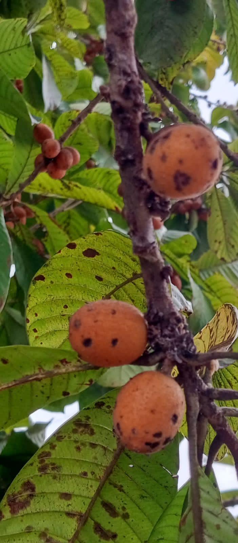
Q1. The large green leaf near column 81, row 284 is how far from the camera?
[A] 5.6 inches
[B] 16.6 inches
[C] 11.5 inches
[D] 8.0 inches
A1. [B] 16.6 inches

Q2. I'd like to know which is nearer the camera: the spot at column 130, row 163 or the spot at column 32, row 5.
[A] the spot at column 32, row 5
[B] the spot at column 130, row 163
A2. [B] the spot at column 130, row 163

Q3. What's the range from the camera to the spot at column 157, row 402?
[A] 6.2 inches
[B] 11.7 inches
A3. [B] 11.7 inches

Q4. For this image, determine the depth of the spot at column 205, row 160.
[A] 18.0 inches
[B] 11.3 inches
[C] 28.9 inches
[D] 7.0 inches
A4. [B] 11.3 inches

